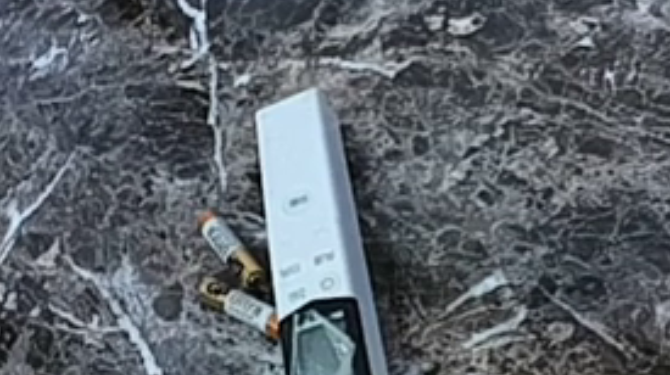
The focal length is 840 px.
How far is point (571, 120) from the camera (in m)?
0.314
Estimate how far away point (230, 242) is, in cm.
32.7
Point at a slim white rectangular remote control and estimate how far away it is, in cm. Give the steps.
Position in the image: (332, 339)
Edges: (276, 290), (366, 272)
Size in the image = √((366 - 276)² + (290 - 272)²) = 92 px
Actual size ≈ 3.2 cm
Depth = focal length × actual size / size in the image = 840 × 3.2 / 92 = 29.2 cm
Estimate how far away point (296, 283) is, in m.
0.285
